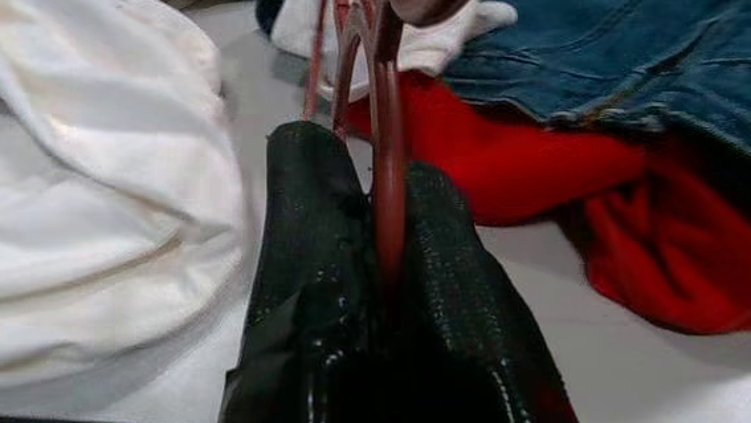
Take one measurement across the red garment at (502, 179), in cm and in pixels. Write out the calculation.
Physical span ≈ 4.7 cm
Opposite edges: (487, 224), (522, 120)
Span in the image = sqrt((522 - 487)^2 + (224 - 120)^2) = 110 px
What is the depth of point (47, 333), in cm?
17.4
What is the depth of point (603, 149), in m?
0.19
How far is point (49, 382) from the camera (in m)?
0.17
